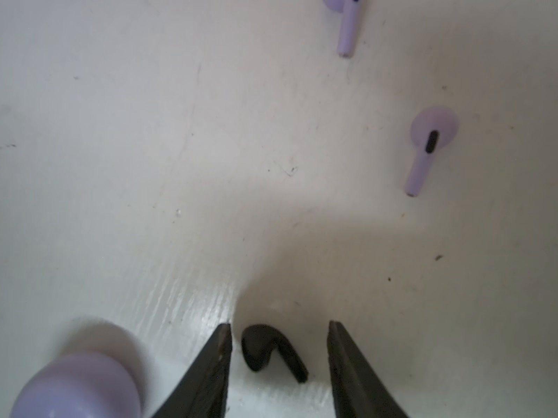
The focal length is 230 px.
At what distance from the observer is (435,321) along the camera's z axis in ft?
0.324

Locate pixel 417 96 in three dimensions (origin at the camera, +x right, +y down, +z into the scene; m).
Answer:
(0.057, -0.044, 0.096)

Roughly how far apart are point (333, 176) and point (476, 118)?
61 mm

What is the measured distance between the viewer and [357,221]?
99 mm

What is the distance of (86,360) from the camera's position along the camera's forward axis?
0.099m

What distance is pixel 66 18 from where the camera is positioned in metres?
0.103

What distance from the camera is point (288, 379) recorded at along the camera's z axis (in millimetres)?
105

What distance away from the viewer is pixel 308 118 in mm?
98

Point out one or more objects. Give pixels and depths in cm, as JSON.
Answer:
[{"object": "black earbud", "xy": [258, 344], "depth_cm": 10.1}]

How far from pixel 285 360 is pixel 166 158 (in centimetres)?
9.7

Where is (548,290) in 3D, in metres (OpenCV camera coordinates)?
(0.108, 0.031, 0.095)

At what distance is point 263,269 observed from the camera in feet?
0.337

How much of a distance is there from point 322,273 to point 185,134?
0.081 meters

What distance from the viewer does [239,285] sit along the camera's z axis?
10.4cm

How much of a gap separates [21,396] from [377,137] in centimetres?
17.0
